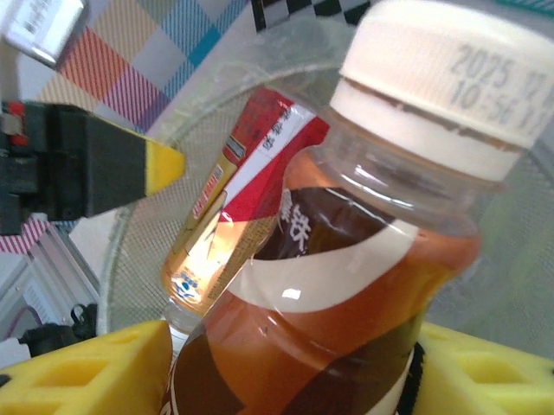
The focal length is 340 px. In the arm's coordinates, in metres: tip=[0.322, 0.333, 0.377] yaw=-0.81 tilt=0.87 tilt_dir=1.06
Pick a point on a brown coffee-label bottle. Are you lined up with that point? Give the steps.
Brown coffee-label bottle: pixel (310, 333)
Spot straight below the gripper: (278, 336)
Offset right in the picture: about 0.016 m
Offset up in the picture: about 0.000 m
Picture right, in the arm's axes = (cos(yaw), sin(yaw)) = (cos(-0.81), sin(-0.81)) = (0.689, -0.724)
Picture up, in the arm's axes = (-sin(yaw), cos(yaw)) = (0.724, 0.689)
Move = offset right * picture right + offset up * picture up = 0.016 * (0.689, -0.724) + 0.000 * (0.724, 0.689) = (0.011, -0.012) m
New position = tip + move = (0.322, 0.333) + (0.011, -0.012) = (0.333, 0.321) m
Distance to move = sqrt(0.011^2 + (-0.012)^2) = 0.016 m
Lined up (within 0.02 m)? 0.016 < 0.02, so yes
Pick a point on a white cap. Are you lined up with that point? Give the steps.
White cap: pixel (478, 71)
Spot straight below the gripper: (278, 336)
Offset right in the picture: about 0.048 m
Offset up in the picture: about 0.036 m
Picture right, in the arm's axes = (cos(yaw), sin(yaw)) = (cos(-0.81), sin(-0.81)) = (0.689, -0.724)
Picture up, in the arm's axes = (-sin(yaw), cos(yaw)) = (0.724, 0.689)
Move = offset right * picture right + offset up * picture up = 0.048 * (0.689, -0.724) + 0.036 * (0.724, 0.689) = (0.059, -0.010) m
New position = tip + move = (0.322, 0.333) + (0.059, -0.010) = (0.381, 0.323) m
Distance to move = sqrt(0.059^2 + (-0.010)^2) = 0.060 m
Lined up (within 0.02 m)? 0.060 >= 0.02, so no
